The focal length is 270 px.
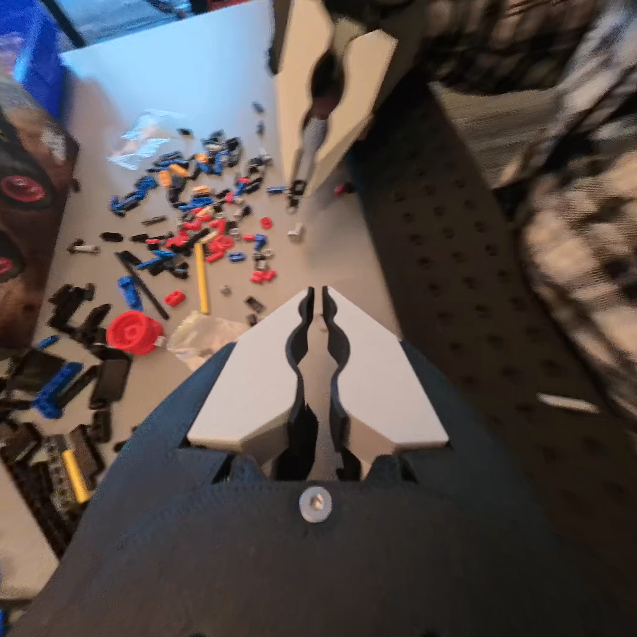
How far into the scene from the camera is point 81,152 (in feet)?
1.045

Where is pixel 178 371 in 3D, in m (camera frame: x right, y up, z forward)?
(-0.108, -0.041, 0.206)

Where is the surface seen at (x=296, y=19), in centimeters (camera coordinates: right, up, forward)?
(-1.3, 17.6, 15.7)

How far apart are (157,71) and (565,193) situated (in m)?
0.491

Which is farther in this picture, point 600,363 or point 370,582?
point 600,363

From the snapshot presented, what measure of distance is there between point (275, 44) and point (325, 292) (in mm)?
157

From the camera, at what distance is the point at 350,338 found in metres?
0.096

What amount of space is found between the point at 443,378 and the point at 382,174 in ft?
0.671

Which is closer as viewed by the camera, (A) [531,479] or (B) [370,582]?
(B) [370,582]

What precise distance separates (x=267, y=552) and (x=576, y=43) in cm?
41.7

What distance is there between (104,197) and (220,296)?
19.2 cm

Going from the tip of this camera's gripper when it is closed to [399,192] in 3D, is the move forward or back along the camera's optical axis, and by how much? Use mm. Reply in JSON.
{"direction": "forward", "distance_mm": 66}

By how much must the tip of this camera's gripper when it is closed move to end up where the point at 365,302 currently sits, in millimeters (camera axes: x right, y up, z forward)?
(36, -3, 57)

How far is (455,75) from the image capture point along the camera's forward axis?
10.38 inches

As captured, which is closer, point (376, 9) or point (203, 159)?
point (376, 9)

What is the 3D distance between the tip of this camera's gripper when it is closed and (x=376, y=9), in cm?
17.3

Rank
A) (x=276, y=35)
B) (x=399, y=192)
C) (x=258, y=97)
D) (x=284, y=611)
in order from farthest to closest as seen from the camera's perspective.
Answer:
(x=258, y=97) > (x=399, y=192) > (x=276, y=35) > (x=284, y=611)

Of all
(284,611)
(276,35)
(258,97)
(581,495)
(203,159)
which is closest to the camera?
(284,611)

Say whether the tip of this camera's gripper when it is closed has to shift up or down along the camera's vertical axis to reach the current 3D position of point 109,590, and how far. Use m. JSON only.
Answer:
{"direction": "down", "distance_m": 0.056}

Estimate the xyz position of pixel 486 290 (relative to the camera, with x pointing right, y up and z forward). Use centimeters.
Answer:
(11.3, 1.9, 18.0)

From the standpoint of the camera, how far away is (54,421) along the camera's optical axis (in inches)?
8.00

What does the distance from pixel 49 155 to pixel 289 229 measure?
0.895 ft

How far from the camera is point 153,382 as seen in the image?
20.5 centimetres

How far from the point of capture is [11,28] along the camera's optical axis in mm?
361

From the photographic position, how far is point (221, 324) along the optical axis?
21.1 centimetres

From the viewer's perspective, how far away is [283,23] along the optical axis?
15.8cm

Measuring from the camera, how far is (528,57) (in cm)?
24.7
